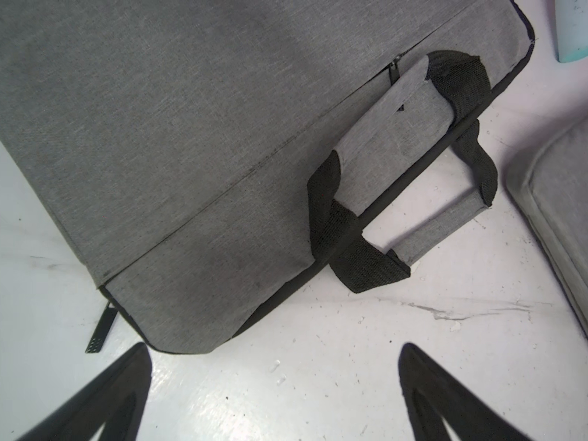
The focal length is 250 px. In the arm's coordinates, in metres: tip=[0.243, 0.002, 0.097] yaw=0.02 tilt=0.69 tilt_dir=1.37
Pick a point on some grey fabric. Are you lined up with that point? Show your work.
Grey fabric: pixel (410, 248)
Spot straight below the gripper: (258, 318)
Gap right in the image ~ 0.120 m
Gap up in the image ~ 0.048 m
Image right, in the arm's axes = (cos(yaw), sin(yaw)) = (cos(0.02), sin(0.02)) = (1.000, 0.020)
Image up, in the arm's axes = (-sin(yaw), cos(yaw)) = (-0.020, 1.000)
Move = gap right * image right + gap up * image up = 0.120 * (1.000, 0.020) + 0.048 * (-0.020, 1.000) = (0.119, 0.050) m
Goal = tip + move = (0.243, 0.002) + (0.119, 0.050) = (0.362, 0.052) m
Length of the move = sqrt(0.119**2 + 0.050**2) = 0.129 m
Lined up (within 0.02 m)? 0.129 >= 0.02, so no
